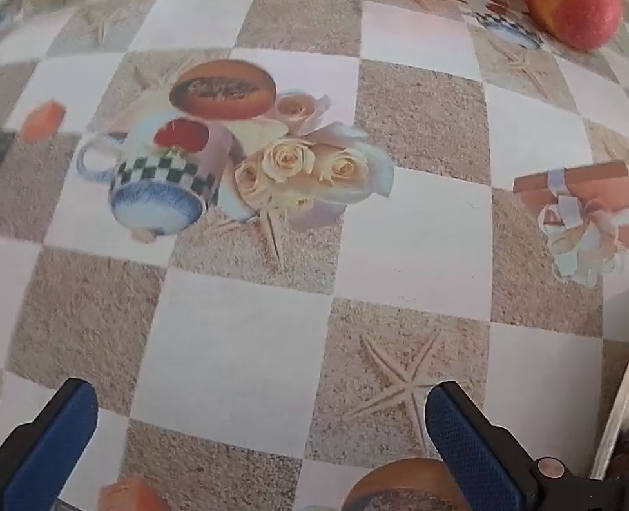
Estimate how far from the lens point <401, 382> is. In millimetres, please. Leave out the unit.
133
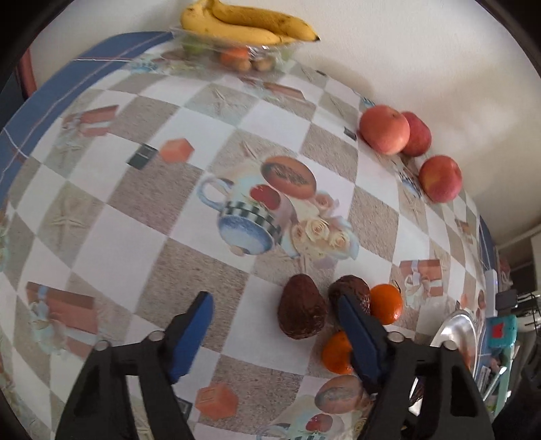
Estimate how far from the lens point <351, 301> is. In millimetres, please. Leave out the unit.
102
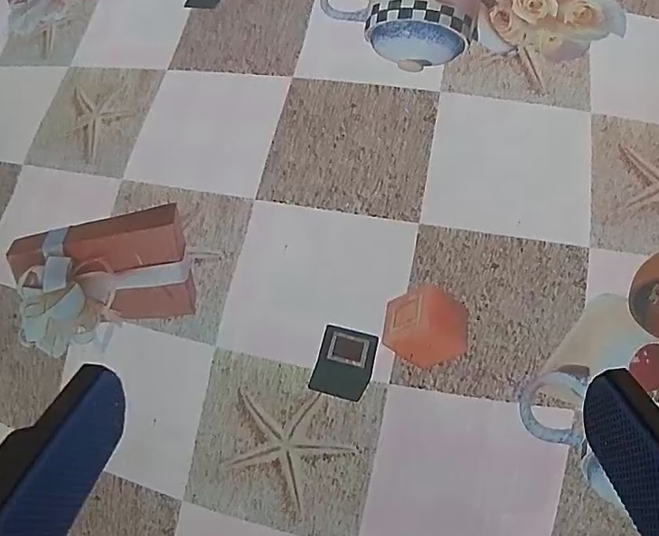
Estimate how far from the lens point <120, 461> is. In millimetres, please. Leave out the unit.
192
